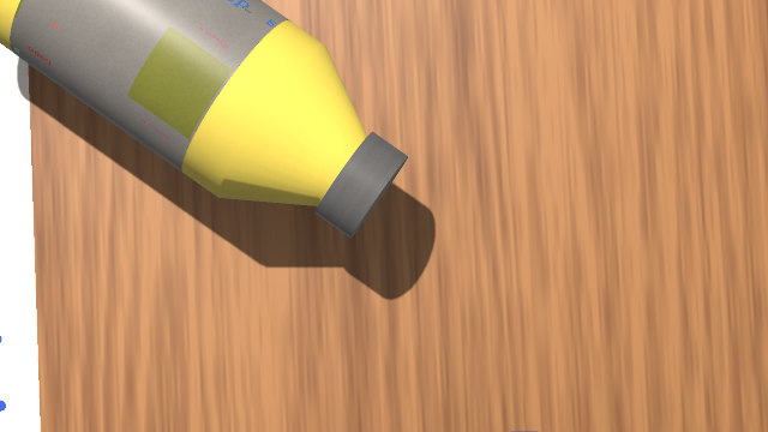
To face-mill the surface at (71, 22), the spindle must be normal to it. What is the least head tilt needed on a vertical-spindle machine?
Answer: 24°
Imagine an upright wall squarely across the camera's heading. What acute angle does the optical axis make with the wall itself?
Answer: 3°
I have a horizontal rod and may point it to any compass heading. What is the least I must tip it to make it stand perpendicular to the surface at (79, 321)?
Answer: 90°
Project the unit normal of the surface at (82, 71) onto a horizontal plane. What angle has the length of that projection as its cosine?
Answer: 42°
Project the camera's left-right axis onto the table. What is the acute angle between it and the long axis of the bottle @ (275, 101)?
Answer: 35°
